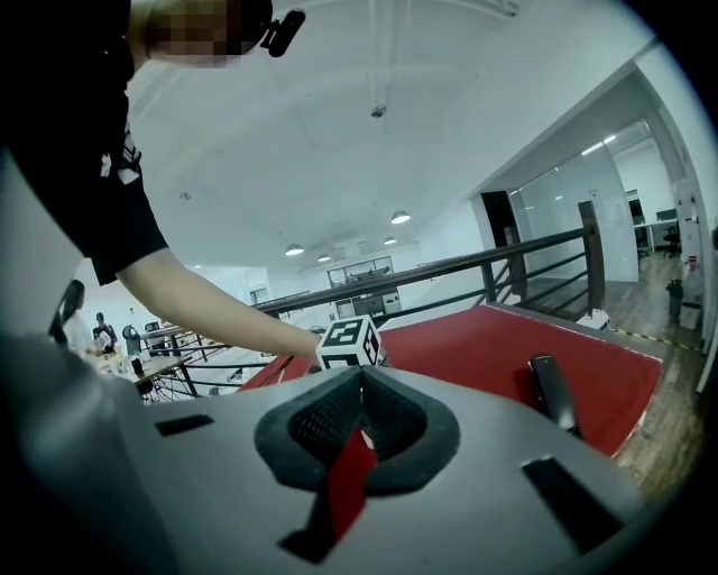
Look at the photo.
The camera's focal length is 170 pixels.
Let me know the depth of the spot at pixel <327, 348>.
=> 0.21 m
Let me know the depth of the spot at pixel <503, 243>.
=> 3.29 m
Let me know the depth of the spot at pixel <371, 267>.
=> 7.50 m
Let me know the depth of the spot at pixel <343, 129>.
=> 2.45 m
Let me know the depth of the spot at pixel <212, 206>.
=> 3.06 m
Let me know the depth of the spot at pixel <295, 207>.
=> 4.45 m
